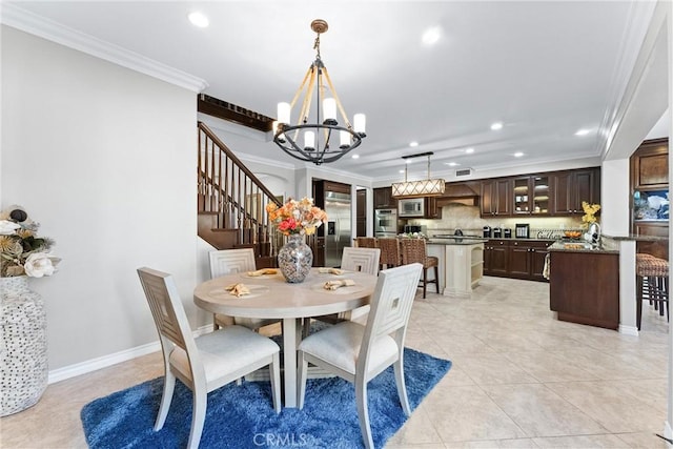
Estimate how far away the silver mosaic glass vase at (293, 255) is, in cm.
211.7
